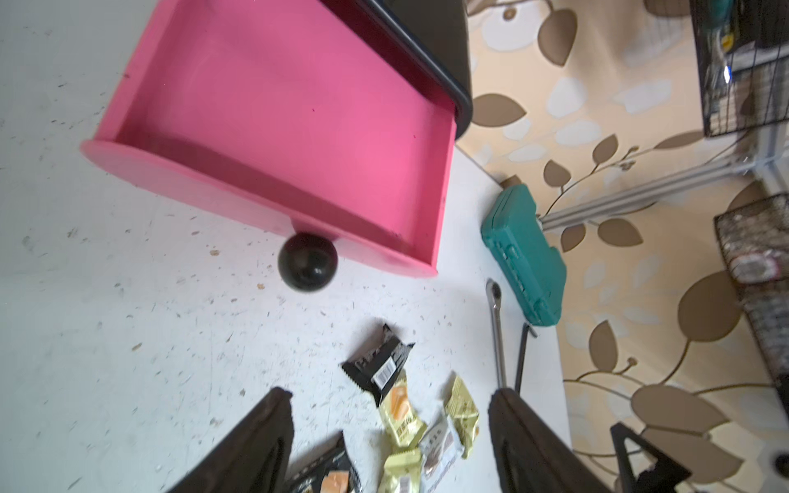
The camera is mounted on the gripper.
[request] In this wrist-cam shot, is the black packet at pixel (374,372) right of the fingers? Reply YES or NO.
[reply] NO
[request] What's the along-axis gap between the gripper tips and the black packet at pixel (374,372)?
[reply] The black packet at pixel (374,372) is 12.8 cm ahead.
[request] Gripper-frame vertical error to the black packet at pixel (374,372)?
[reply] The up/down offset of the black packet at pixel (374,372) from the tool axis, in the gripper's frame, is 14.1 cm down.
